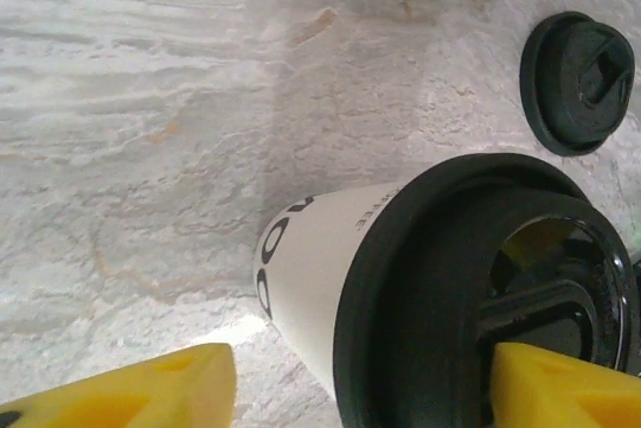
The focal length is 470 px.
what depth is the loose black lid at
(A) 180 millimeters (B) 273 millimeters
B
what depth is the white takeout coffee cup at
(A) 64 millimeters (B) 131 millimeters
B
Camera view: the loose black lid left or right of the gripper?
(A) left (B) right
B
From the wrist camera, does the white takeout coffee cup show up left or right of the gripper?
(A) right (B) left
B
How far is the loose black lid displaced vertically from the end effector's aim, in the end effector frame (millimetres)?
Up: 14 millimeters.
